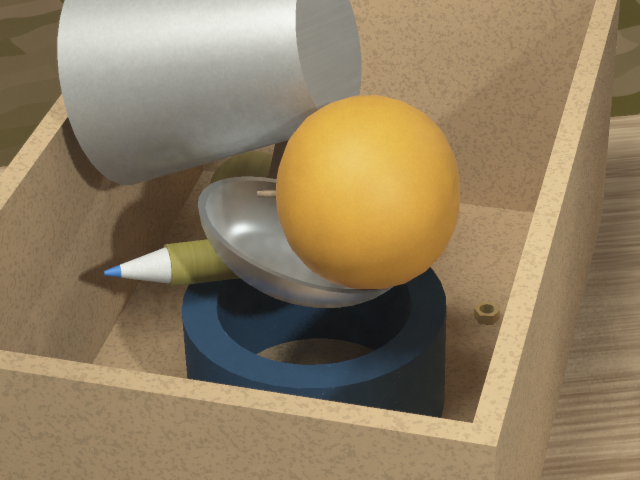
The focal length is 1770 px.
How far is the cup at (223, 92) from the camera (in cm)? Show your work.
Physical span ≈ 11.2 cm
Opposite edges: (62, 92), (359, 92)
Span in the image = 359 - 62 = 297 px
Distance = focal length · physical span / span in the image = 1770 · 11.2 / 297 = 66.7 cm
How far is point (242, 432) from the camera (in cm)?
54.2
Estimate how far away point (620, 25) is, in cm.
285.6
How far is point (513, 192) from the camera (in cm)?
81.8
